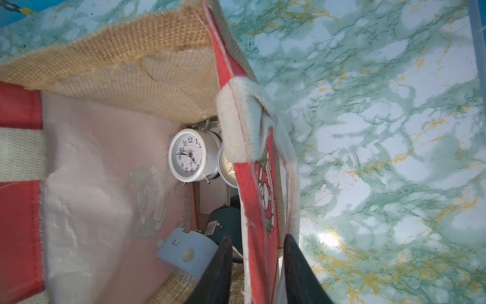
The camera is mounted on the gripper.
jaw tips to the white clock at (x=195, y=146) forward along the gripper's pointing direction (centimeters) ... 19.2
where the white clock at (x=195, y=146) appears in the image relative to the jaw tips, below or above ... above
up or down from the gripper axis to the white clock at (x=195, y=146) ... down
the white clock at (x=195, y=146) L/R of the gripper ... left
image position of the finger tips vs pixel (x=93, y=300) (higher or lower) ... higher
